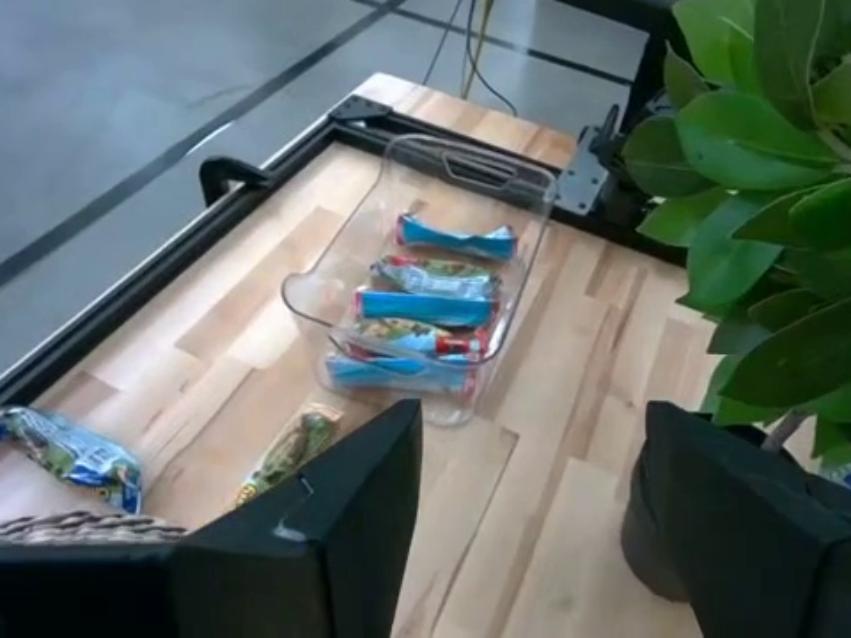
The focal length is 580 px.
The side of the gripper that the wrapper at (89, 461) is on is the left.
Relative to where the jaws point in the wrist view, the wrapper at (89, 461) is 17.5 centimetres down.
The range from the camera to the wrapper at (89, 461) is 40.6 centimetres.
